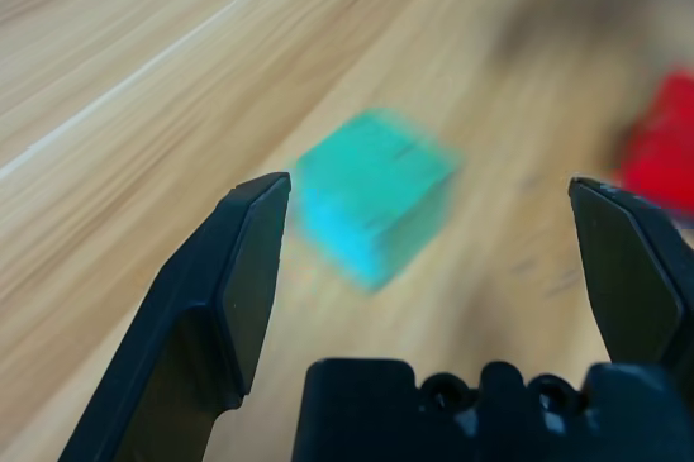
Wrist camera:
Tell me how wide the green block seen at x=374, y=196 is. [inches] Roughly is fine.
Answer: 2
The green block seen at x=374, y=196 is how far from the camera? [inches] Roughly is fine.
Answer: 6
